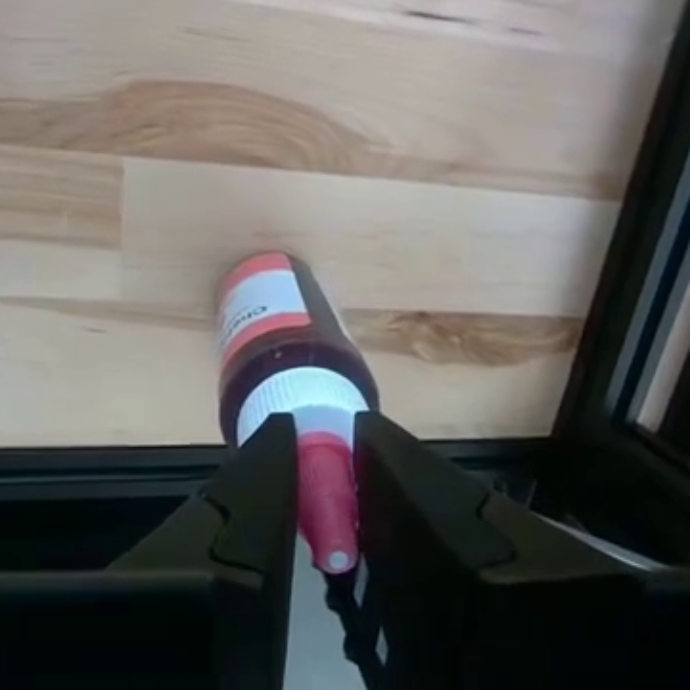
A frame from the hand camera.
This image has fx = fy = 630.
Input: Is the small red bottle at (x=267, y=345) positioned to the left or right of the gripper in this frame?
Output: left
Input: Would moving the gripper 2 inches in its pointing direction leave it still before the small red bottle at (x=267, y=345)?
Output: no
